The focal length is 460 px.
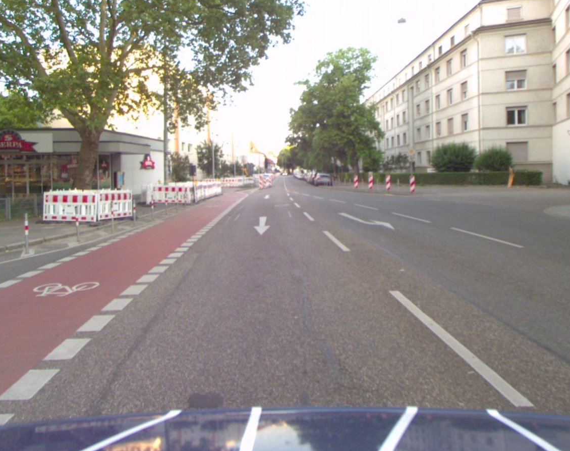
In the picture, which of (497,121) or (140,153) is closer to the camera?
(140,153)

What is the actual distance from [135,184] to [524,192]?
2471cm

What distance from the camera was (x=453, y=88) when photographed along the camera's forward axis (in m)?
46.7

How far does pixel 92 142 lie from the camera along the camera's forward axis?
839 inches

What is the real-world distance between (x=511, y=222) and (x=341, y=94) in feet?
133

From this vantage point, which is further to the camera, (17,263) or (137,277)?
(17,263)

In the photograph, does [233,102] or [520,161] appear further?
[520,161]

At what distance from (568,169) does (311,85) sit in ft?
96.6

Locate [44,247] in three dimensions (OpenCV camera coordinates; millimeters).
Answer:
(-6286, 556, 11698)

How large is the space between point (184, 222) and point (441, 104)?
136 ft

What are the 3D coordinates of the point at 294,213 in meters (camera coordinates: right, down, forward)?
(0.32, -0.52, 18.47)

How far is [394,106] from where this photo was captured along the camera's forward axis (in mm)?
72335

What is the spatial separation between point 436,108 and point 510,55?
1335 cm

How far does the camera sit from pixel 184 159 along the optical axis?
51.6 metres

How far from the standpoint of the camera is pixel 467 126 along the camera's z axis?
44401 mm

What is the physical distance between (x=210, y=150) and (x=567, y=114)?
131 feet

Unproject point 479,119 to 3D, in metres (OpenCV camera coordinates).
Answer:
(16.93, -9.34, 40.59)

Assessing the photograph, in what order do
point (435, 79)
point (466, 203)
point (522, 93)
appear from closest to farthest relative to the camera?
point (466, 203) → point (522, 93) → point (435, 79)

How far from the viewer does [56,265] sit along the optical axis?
901 centimetres

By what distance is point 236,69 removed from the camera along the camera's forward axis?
1537 cm

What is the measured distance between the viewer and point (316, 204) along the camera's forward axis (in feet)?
75.3

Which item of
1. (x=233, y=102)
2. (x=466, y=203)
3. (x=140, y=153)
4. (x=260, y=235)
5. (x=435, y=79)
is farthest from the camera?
(x=435, y=79)

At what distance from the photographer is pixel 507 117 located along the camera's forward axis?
3943 centimetres
